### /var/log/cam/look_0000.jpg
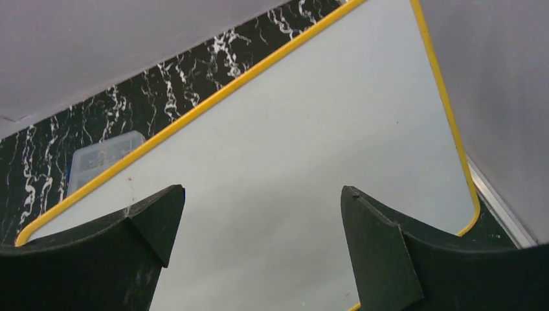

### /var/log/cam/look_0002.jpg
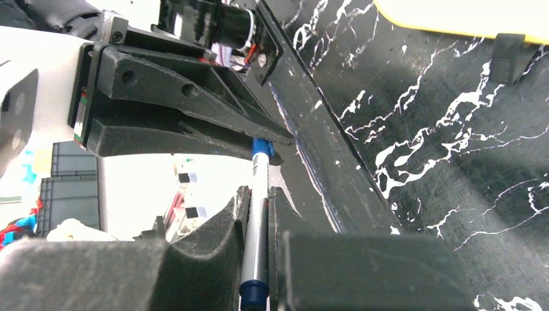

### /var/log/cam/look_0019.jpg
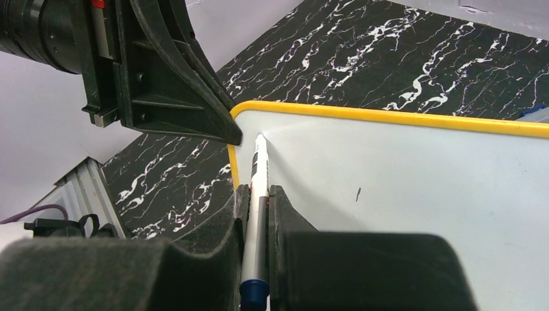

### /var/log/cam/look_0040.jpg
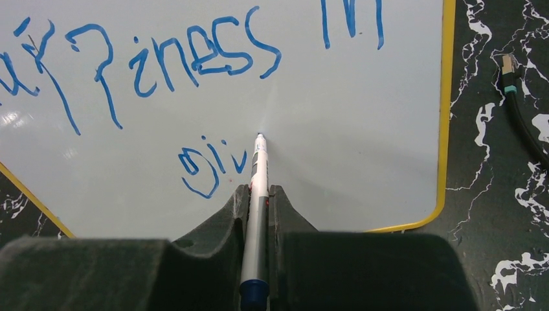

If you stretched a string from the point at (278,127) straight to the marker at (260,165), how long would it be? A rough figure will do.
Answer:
It's about 0.05 m.
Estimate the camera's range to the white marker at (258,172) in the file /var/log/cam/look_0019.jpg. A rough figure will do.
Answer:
Depth: 0.15 m.
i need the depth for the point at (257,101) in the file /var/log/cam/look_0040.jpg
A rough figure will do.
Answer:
0.19 m from the camera.
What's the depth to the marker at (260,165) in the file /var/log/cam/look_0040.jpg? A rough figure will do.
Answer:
Its depth is about 0.16 m.
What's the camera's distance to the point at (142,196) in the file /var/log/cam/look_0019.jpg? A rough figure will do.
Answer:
Approximately 0.52 m.
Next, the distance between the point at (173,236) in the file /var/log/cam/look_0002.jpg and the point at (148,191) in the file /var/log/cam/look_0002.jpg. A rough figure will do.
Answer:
Around 0.42 m, point to point.
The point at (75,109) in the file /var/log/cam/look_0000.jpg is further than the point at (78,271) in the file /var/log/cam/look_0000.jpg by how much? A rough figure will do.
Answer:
I'd say 0.55 m.
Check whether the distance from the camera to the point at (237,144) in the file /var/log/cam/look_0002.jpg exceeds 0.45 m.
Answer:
No.
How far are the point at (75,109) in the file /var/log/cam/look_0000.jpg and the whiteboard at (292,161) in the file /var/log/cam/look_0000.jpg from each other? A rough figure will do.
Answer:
Around 0.62 m, point to point.
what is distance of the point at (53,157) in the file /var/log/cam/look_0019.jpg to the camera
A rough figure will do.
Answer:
Roughly 0.59 m.
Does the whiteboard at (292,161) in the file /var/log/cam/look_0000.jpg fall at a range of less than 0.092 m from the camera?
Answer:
No.
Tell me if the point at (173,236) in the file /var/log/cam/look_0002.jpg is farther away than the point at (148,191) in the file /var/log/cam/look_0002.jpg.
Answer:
No.
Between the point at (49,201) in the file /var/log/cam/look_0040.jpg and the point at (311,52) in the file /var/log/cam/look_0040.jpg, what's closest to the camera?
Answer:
The point at (311,52) in the file /var/log/cam/look_0040.jpg, by the look of it.
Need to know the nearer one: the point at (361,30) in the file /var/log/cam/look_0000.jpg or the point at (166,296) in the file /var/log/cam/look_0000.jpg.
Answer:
I'd say the point at (361,30) in the file /var/log/cam/look_0000.jpg.
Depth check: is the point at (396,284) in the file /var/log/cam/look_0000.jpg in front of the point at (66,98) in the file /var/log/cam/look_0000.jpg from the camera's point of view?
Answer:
Yes.
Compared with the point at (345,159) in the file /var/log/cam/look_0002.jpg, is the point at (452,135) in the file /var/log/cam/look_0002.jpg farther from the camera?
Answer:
No.
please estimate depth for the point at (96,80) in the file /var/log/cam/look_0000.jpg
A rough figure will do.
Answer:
The depth is 0.61 m.
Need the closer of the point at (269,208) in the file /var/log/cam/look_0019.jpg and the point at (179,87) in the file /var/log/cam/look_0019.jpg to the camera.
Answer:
The point at (269,208) in the file /var/log/cam/look_0019.jpg is nearer the lens.
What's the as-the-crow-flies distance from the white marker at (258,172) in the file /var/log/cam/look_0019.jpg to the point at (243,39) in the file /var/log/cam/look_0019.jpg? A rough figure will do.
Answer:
Somewhere around 0.64 m.
